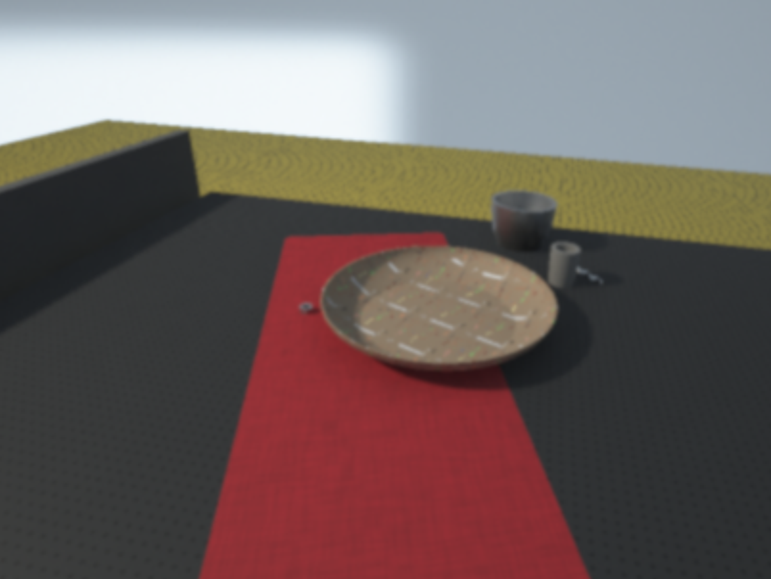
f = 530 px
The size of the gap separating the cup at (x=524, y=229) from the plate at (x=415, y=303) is 3 inches.
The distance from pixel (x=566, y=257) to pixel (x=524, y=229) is 4 inches.
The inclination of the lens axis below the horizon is 29°.
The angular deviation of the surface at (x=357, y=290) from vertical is 62°.
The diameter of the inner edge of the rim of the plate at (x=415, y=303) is 10 inches.
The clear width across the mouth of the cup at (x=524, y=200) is 3 inches.
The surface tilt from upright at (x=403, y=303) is 90°.
